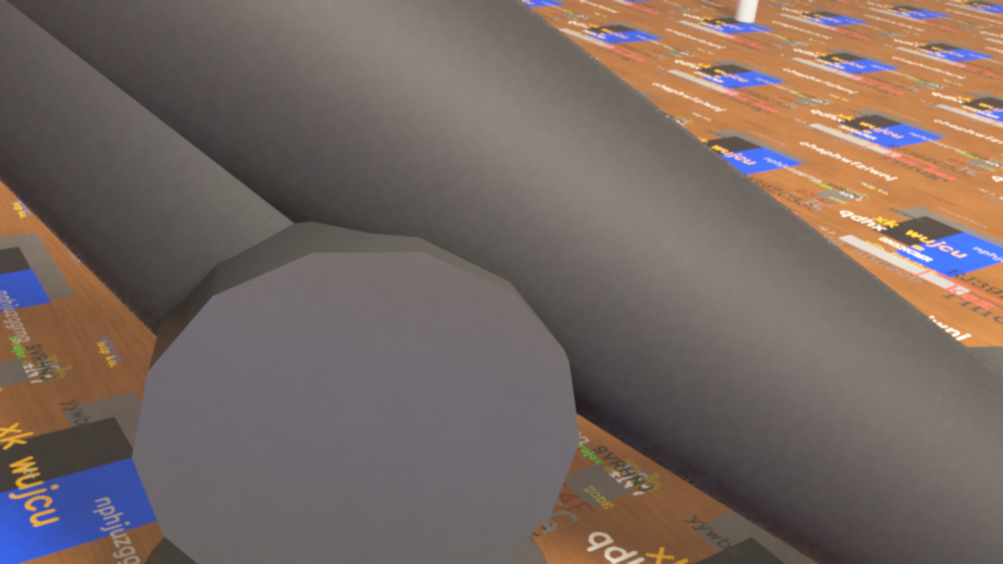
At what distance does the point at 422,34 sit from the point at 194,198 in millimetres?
64

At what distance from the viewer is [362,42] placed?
0.718 ft

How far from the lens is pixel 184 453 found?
0.24 m

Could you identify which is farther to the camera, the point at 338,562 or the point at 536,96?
the point at 338,562

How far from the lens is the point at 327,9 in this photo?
0.22 m

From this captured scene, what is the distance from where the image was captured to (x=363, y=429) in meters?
0.25

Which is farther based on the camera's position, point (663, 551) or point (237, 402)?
point (663, 551)

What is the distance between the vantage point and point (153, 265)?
0.24m

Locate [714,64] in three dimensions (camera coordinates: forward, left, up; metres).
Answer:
(1.213, -0.252, 0.257)

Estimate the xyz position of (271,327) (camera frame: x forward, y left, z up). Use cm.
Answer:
(23.3, 5.2, -1.0)

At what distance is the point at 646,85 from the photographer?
3.608 ft

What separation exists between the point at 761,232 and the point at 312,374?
11.9 cm

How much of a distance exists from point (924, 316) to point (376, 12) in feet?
0.62

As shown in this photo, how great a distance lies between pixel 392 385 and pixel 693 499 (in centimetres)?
25.1

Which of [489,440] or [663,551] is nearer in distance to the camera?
[489,440]

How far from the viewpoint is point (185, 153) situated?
0.758 ft

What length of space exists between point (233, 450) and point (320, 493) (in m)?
0.03

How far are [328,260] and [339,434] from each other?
4.7 centimetres

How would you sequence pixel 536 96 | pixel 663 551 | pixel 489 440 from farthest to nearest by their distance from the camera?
pixel 663 551 > pixel 489 440 > pixel 536 96

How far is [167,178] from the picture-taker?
23.1 cm

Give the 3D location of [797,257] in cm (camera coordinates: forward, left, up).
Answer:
(26.9, -7.8, 0.6)

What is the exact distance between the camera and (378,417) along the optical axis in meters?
0.25

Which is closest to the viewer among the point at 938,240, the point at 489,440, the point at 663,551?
the point at 489,440
